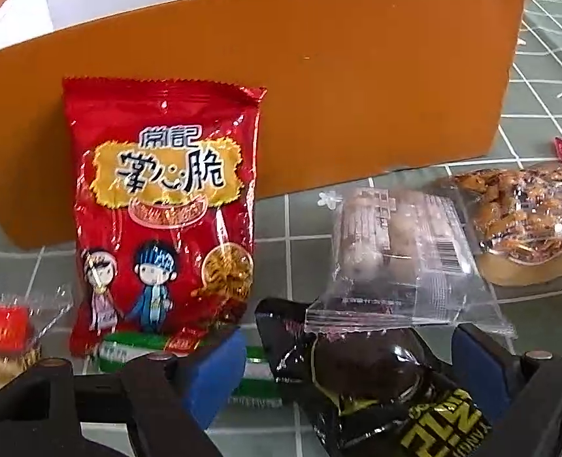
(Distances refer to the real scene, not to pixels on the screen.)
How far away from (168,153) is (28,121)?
0.07 meters

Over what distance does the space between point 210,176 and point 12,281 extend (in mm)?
134

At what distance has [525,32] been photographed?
1.274 ft

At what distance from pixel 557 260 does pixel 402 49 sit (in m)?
0.12

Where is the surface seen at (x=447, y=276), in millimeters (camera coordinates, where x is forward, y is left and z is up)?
(168, -59, -17)

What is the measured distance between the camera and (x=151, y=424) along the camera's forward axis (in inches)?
2.98

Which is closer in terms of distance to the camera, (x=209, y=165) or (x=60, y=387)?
(x=60, y=387)

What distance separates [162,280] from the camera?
19.4 cm

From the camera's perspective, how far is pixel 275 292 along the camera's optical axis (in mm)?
220

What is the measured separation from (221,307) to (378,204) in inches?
3.24

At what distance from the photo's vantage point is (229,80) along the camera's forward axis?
0.20 m

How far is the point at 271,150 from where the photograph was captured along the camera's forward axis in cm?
23.7

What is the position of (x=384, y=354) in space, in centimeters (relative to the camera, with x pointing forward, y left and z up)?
(15.7, -3.4, -4.2)

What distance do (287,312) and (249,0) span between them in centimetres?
12.2

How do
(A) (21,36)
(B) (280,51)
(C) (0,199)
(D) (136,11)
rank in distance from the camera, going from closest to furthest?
(D) (136,11) < (B) (280,51) < (C) (0,199) < (A) (21,36)

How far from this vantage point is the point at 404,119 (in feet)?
0.79

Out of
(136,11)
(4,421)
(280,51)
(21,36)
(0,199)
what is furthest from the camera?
(21,36)

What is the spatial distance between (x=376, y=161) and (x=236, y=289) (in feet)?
0.35

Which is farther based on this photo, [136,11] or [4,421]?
[136,11]

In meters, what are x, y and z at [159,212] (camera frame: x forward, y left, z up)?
(0.195, 0.050, 0.006)

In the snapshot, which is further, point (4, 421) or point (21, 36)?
point (21, 36)

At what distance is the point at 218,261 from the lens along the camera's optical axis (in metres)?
0.20

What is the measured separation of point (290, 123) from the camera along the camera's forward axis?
22.8cm
